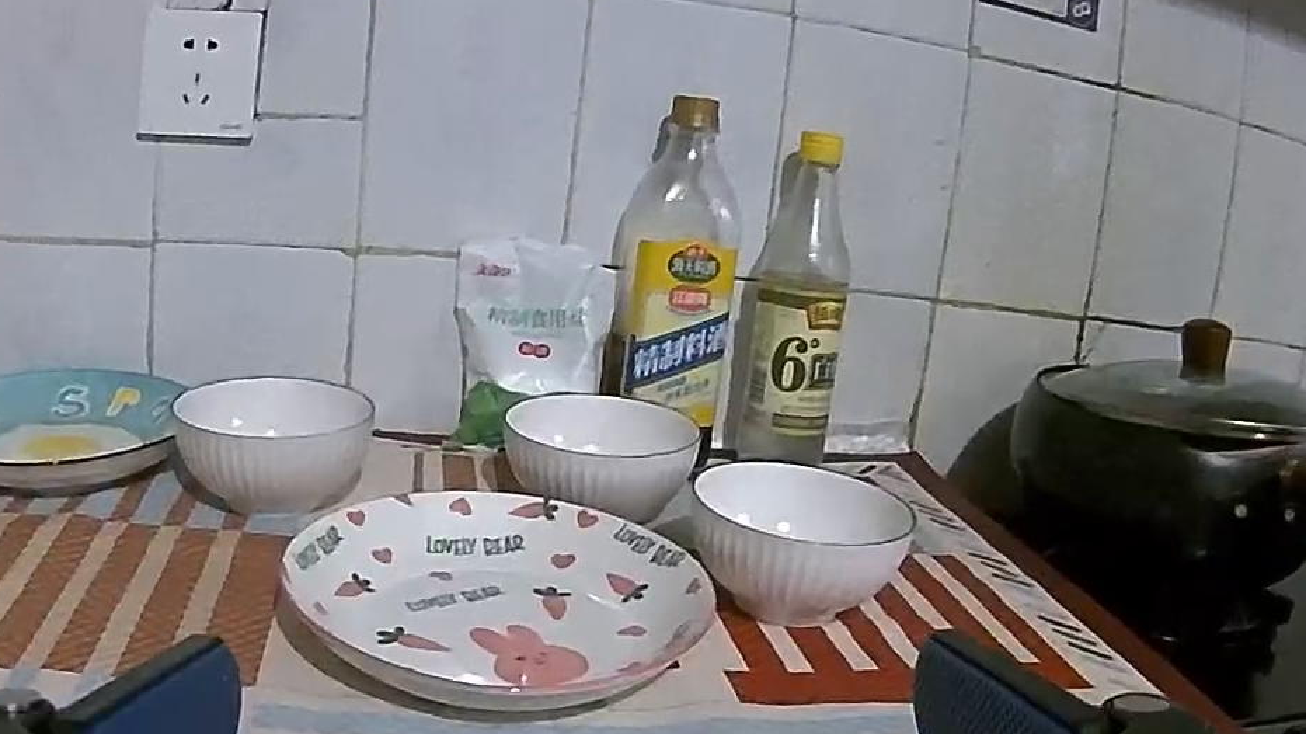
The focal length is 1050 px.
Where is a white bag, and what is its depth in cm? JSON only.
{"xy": [533, 327], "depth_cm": 74.6}
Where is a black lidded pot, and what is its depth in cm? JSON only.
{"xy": [1200, 446], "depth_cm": 58.5}
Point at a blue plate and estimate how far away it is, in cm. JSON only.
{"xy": [49, 425], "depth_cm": 67.0}
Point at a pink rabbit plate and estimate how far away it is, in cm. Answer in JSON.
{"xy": [498, 597], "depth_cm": 51.4}
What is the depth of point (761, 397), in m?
0.75
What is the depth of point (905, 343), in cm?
82.0
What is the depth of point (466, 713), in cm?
42.1
